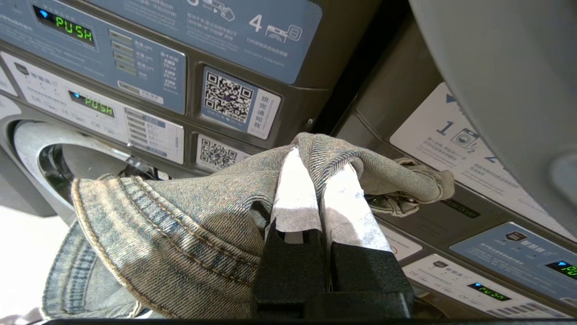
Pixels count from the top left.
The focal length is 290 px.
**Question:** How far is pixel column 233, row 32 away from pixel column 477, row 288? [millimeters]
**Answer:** approximately 560 mm

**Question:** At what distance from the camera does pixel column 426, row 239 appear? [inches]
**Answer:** approximately 17.9 in

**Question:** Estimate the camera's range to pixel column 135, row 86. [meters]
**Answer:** approximately 0.400 m

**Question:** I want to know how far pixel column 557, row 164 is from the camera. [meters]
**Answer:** approximately 0.141 m

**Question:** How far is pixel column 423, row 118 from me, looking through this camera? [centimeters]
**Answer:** approximately 30.5 cm

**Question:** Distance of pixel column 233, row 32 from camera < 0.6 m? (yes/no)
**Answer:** yes

